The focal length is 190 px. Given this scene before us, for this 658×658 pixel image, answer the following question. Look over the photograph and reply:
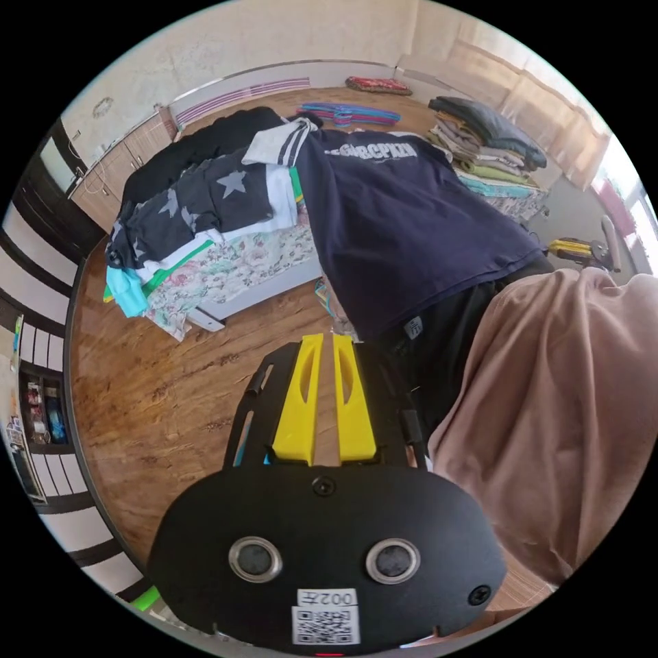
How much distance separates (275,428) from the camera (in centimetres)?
6.7

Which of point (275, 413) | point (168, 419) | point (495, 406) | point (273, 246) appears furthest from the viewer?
point (168, 419)

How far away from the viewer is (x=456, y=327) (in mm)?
192

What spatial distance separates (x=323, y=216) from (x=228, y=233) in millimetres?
226

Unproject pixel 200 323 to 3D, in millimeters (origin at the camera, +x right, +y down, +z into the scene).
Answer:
(-575, -46, 730)

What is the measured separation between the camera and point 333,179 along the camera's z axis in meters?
0.322

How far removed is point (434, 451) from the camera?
0.185 metres

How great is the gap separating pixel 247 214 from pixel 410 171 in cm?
44.1

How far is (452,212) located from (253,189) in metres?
0.419

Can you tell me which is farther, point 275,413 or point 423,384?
point 423,384

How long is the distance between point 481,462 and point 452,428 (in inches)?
1.94

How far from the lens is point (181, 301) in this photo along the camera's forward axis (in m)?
0.514

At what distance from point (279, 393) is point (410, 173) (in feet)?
1.966

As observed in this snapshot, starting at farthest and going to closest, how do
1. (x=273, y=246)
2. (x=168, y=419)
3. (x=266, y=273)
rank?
(x=168, y=419)
(x=266, y=273)
(x=273, y=246)

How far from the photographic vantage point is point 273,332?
87.1cm

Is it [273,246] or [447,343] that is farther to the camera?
[273,246]

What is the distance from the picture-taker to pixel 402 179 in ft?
1.252

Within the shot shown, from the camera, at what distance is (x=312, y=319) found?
0.891 metres

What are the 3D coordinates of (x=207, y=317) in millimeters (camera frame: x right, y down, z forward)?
(-529, -68, 719)

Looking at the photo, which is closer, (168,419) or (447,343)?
(447,343)

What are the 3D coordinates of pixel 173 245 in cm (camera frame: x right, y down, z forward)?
(-35.4, -19.8, 31.8)

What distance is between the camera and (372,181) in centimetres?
34.7

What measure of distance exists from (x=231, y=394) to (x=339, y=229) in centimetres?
82.0
